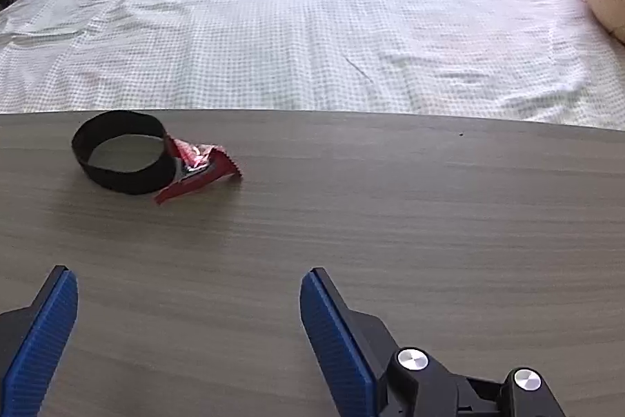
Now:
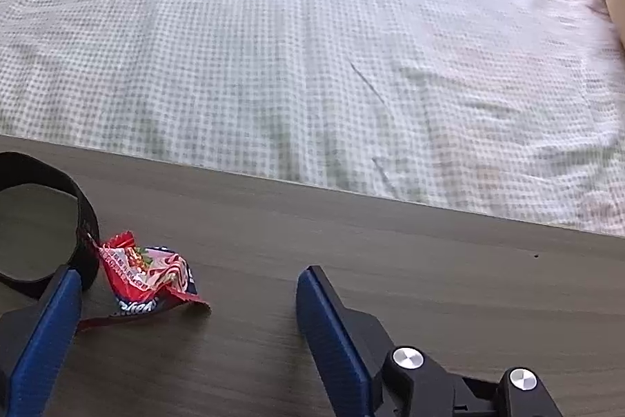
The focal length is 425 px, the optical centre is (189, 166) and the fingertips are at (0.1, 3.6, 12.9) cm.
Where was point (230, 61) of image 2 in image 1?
[253, 67]
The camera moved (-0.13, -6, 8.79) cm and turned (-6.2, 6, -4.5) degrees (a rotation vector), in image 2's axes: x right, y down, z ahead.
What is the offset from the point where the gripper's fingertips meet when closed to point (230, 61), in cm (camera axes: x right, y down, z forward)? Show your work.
Match in image 1: (253, 67)
Lens distortion: small
With the camera's turn undone = (253, 67) rotated by (6.2, -6, 4.5) degrees = (219, 22)
Shift in y = 22 - 61 = -39 px
Pixels from centre = 22 - 166 = -144 px
Depth = (focal length * move down - pixels from centre * move ahead) / shift = (425 * (-6) - (-144) * 8.79) / (-39) = (-2550 - (-1265.76)) / (-39) = -1284.24 / (-39) = 32.9 cm
Right of the camera ~ 3.3 cm
Down from the camera ~ -8.3 cm
From the fingertips = (right, down, depth) - fingertips = (3.3, -8.3, 32.9) - (0.1, 3.6, 12.9) = (3.2, -11.9, 20.0) cm
Between the fingers? no
